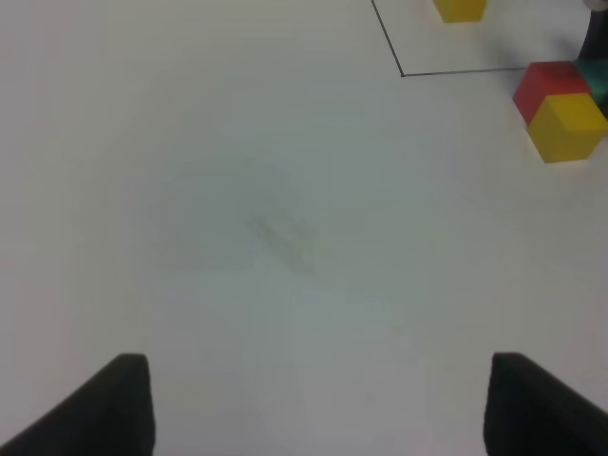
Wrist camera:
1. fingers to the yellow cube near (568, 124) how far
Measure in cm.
36.5 cm
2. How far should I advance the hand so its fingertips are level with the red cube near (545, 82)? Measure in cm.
34.6 cm
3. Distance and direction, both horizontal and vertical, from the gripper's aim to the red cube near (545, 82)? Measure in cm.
17.7 cm to the right / 0.7 cm up
